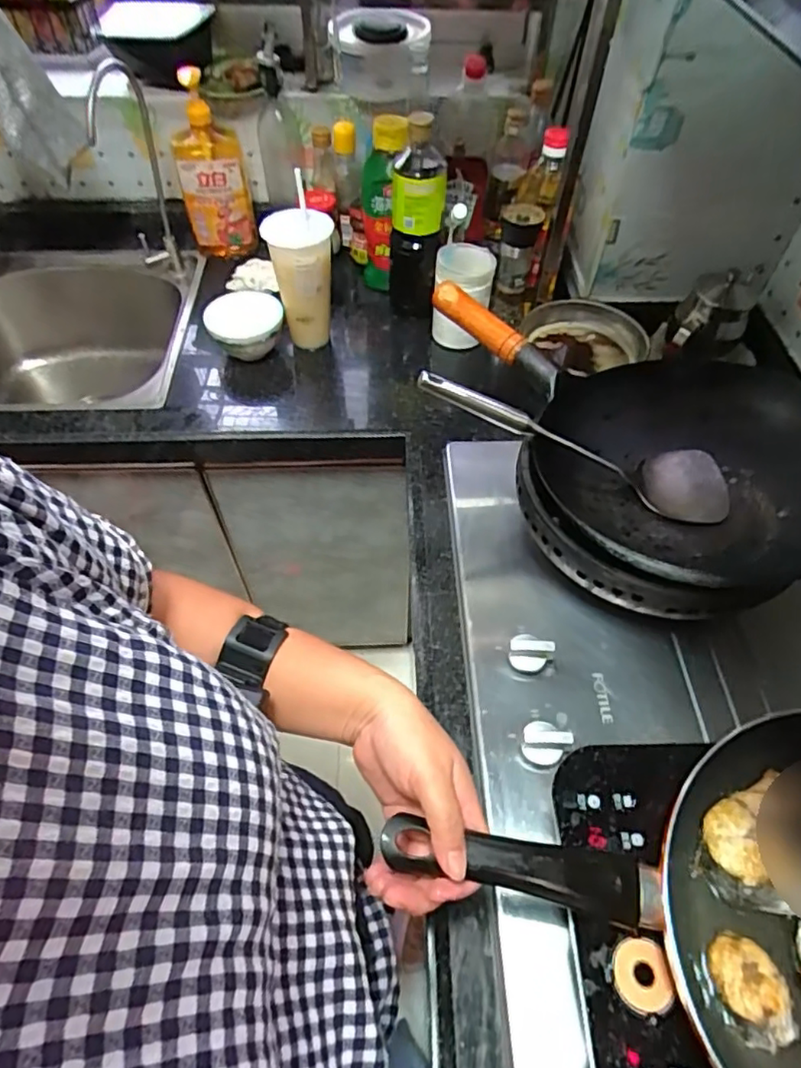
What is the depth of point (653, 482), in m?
0.61
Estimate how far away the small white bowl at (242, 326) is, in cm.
89.8
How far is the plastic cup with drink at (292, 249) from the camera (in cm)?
87.1
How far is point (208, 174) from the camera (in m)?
0.94
